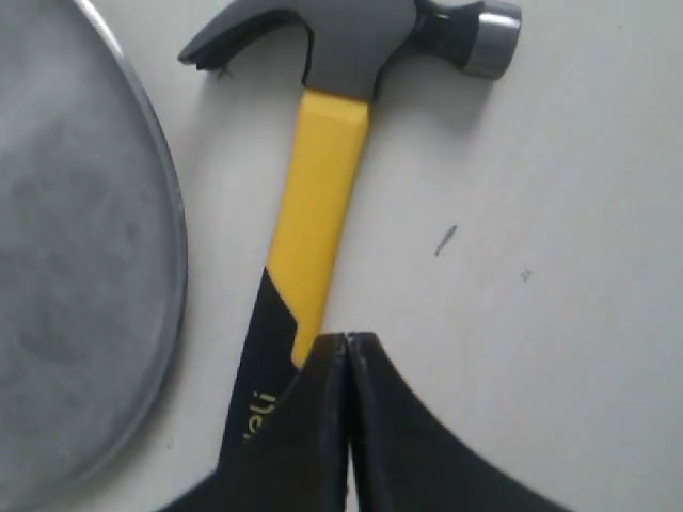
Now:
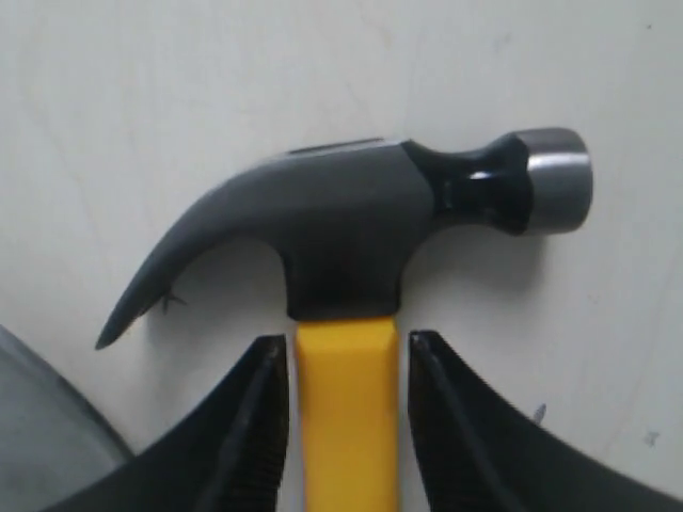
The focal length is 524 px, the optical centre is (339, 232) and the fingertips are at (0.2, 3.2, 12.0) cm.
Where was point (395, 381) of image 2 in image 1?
[358, 157]
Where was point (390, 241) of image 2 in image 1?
[379, 42]
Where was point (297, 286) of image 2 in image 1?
[313, 59]
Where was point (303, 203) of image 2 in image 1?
out of view
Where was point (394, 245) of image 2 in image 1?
[381, 46]
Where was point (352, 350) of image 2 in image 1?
[335, 118]
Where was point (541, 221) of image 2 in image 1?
[477, 61]
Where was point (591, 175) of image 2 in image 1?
[518, 36]
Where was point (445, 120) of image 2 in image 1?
out of view
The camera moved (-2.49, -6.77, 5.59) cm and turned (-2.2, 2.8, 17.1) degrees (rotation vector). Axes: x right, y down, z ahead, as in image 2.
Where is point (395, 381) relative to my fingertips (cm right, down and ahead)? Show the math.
Same point in image 1: (358, 157)
Lens distortion: small
Corrected for the turn = (358, 157) rotated by (2.2, -2.8, -17.1) degrees = (307, 138)
Shift in y = 138 - 381 = -243 px
Pixels from centre = 138 - 232 = -94 px
Depth = (focal length * move down - pixels from centre * move ahead) / shift = (524 * (-6.77) - (-94) * 5.59) / (-243) = (-3547.48 - (-525.46)) / (-243) = -3022.02 / (-243) = 12.4 cm
Right of the camera = (x - centre x) * depth / focal length = (395 - 339) * 12.4 / 524 = 1.3 cm
Down from the camera = (y - centre y) * depth / focal length = (381 - 232) * 12.4 / 524 = 3.5 cm
From the fingertips = (right, down, depth) - fingertips = (1.3, 3.5, 12.4) - (0.2, 3.2, 12.0) = (1.1, 0.3, 0.4) cm
If I closed now, would that point be between the fingertips? yes
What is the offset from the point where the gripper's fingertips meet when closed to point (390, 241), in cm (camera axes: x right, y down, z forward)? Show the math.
Same point in image 1: (379, 42)
Lens distortion: small
Corrected for the turn = (379, 42) rotated by (2.2, -2.8, -17.1) degrees = (293, 20)
Shift in y = 20 - 241 = -221 px
Pixels from centre = 20 - 232 = -212 px
Depth = (focal length * move down - pixels from centre * move ahead) / shift = (524 * (-6.77) - (-212) * 5.59) / (-221) = (-3547.48 - (-1185.08)) / (-221) = -2362.4 / (-221) = 10.7 cm
Right of the camera = (x - centre x) * depth / focal length = (390 - 339) * 10.7 / 524 = 1.0 cm
Down from the camera = (y - centre y) * depth / focal length = (241 - 232) * 10.7 / 524 = 0.2 cm
From the fingertips = (right, down, depth) - fingertips = (1.0, 0.2, 10.7) - (0.2, 3.2, 12.0) = (0.8, -3.0, -1.3) cm
If I closed now, would that point be between the fingertips? no
